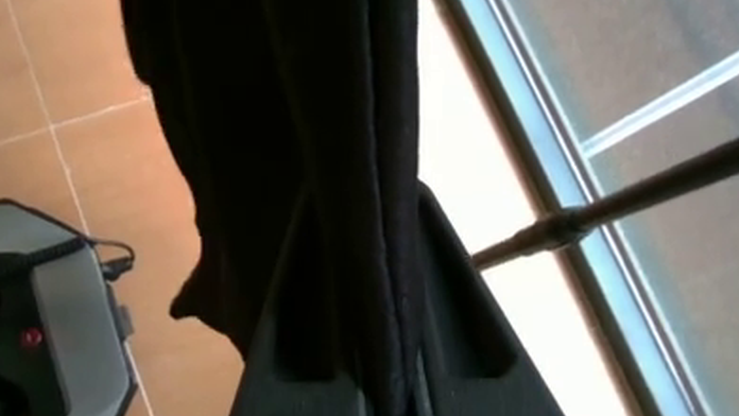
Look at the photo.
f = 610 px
- Is pixel (72, 48) less than 3m out from the lens? Answer in JSON.
- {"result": true}
- Tell me if pixel (581, 260) is beyond 1m from the camera. Answer in JSON.
- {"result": true}
- Along the viewing direction, how far away is pixel (715, 87), in metres? Answer in JSON.
- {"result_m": 1.15}
- does pixel (42, 38) exceed 0.5m in distance from the camera
Answer in JSON.
- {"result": true}
- How far back from the lens is pixel (579, 280), in metres? Answer in JSON.
- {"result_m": 1.42}
- please estimate depth for pixel (169, 191)
Answer in metres. Answer in JSON.
- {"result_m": 1.22}
